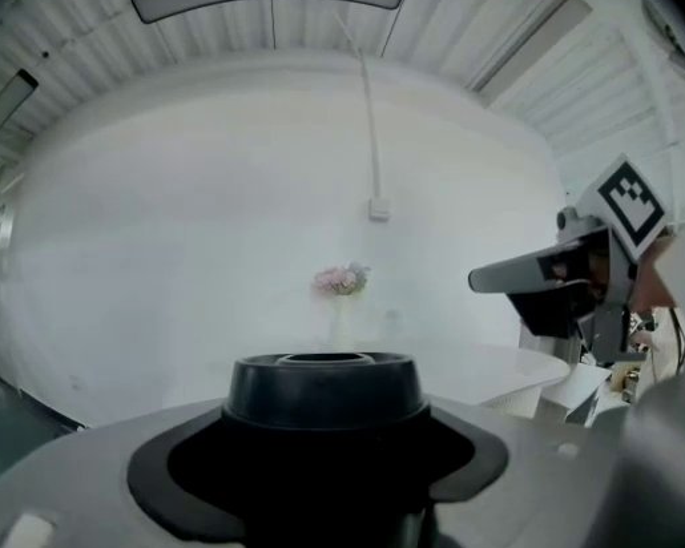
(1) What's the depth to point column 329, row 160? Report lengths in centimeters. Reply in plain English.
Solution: Relative to the camera, point column 329, row 160 sits at a depth of 86.1 cm.
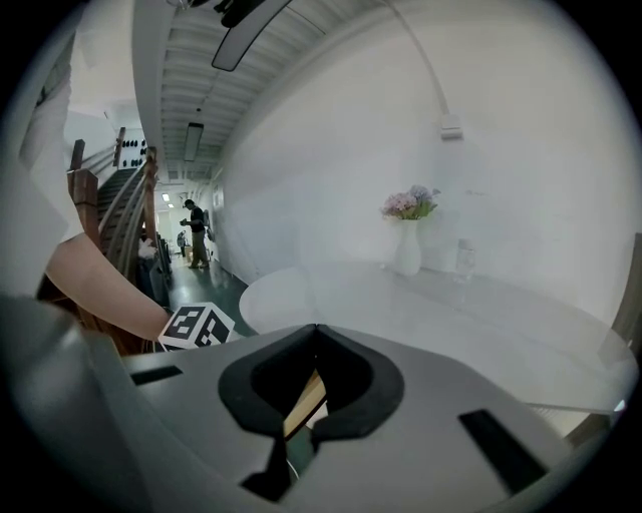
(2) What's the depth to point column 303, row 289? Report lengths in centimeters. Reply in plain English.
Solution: Relative to the camera, point column 303, row 289 sits at a depth of 46.9 cm.
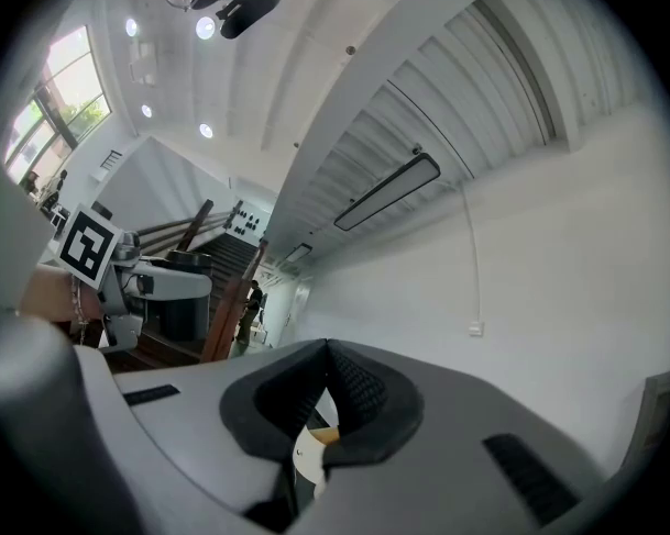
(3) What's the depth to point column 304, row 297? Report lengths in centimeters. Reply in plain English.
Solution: Relative to the camera, point column 304, row 297 sits at a depth of 367.4 cm.
